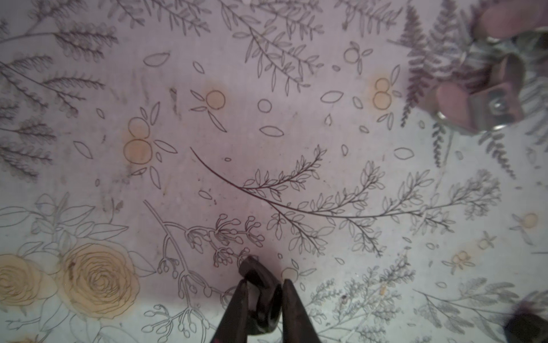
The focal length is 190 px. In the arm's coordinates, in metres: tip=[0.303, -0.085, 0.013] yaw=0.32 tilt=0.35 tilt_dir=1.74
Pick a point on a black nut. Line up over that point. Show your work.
Black nut: pixel (263, 303)
Spot straight below the gripper: (264, 291)
Error right in the image ≈ -0.002 m
Error up in the image ≈ -0.002 m
Image right, in the arm's axes = (cos(yaw), sin(yaw)) = (cos(0.32), sin(0.32)) = (0.949, 0.315)
Image up, in the arm's axes = (-sin(yaw), cos(yaw)) = (-0.315, 0.949)
Move = error right × image right + error up × image up = -0.002 × (0.949, 0.315) + (-0.002) × (-0.315, 0.949) = (-0.001, -0.003) m
Target = tip + move = (0.303, -0.085) + (-0.001, -0.003) = (0.302, -0.088) m
Length of the move = √((-0.001)² + (-0.003)²) = 0.003 m
Lined up to begin with (within 0.02 m)? 0.003 < 0.02, so yes
